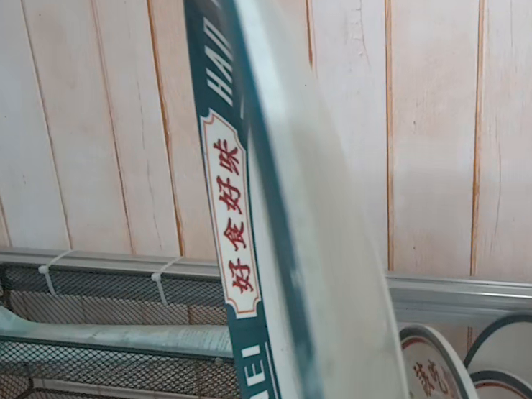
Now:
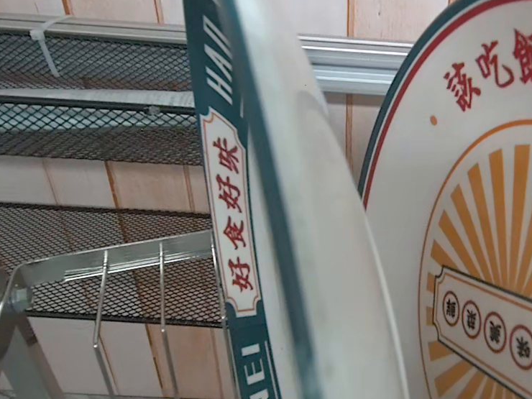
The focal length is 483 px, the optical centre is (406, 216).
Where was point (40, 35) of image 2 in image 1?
[158, 277]
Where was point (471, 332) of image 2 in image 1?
out of view
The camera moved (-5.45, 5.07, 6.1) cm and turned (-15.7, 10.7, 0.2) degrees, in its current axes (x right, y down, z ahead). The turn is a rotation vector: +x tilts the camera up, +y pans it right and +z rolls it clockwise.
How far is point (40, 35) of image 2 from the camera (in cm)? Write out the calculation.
In image 1: (158, 277)
Lens distortion: small, but non-square pixels can throw off triangulation
Estimated depth ≈ 32.1 cm
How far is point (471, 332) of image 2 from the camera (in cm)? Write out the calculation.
In image 1: out of view, so can't triangulate
Estimated depth ≈ 17.4 cm
